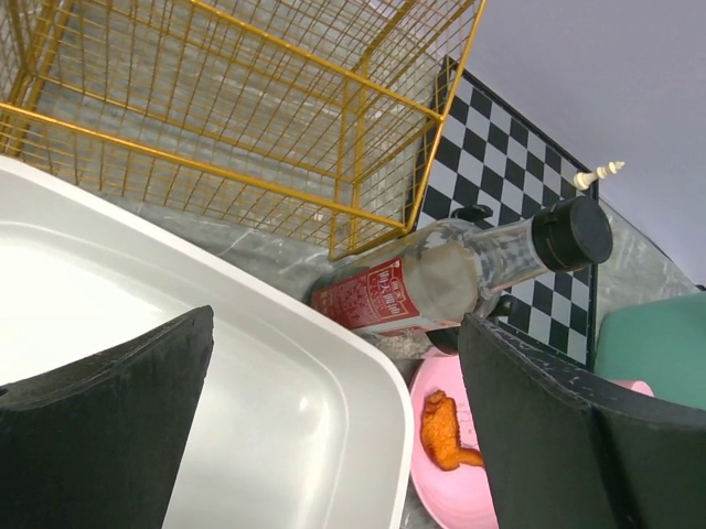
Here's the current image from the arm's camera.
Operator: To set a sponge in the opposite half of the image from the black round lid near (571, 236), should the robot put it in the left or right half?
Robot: Left.
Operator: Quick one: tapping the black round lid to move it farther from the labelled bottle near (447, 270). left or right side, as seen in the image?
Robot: Left.
